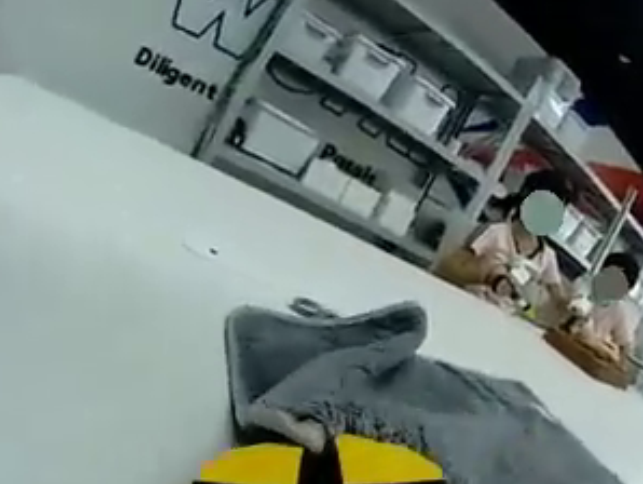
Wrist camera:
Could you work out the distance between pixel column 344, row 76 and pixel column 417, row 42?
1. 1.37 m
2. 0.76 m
2.

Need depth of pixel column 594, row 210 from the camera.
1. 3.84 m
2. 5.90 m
1.

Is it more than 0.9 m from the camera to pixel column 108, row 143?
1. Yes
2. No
2.

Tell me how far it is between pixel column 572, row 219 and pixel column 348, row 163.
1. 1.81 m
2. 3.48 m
1.

